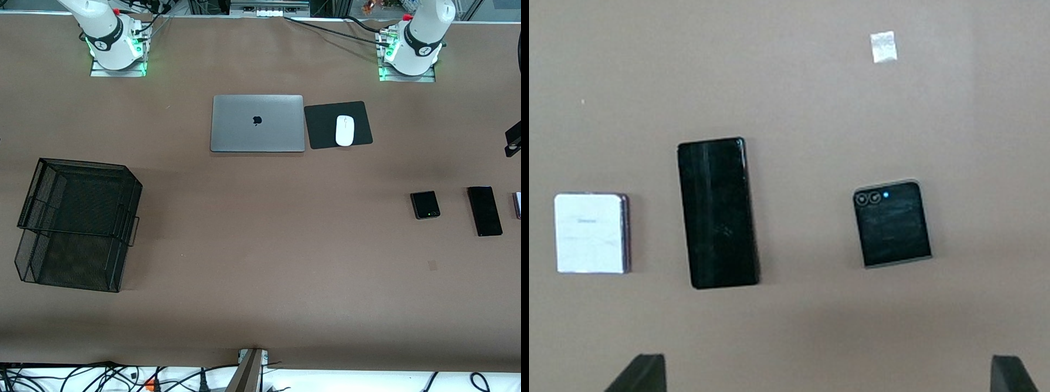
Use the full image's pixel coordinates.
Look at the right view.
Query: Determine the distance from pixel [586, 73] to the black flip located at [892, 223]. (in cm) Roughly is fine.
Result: 36 cm.
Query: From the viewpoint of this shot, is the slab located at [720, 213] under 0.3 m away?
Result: No.
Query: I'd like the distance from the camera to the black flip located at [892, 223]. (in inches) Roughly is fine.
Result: 22 in.
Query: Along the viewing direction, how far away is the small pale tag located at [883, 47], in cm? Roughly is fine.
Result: 55 cm.
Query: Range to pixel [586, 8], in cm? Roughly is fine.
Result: 60 cm.
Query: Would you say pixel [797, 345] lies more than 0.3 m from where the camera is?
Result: Yes.
